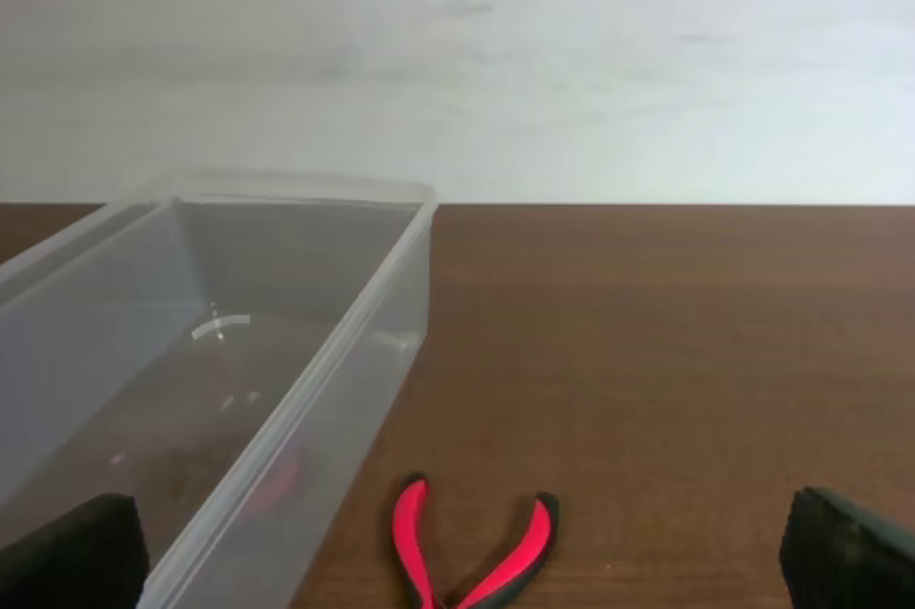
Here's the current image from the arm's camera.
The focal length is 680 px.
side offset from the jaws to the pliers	6 mm right
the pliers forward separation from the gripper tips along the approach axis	112 mm
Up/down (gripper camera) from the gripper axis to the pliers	down
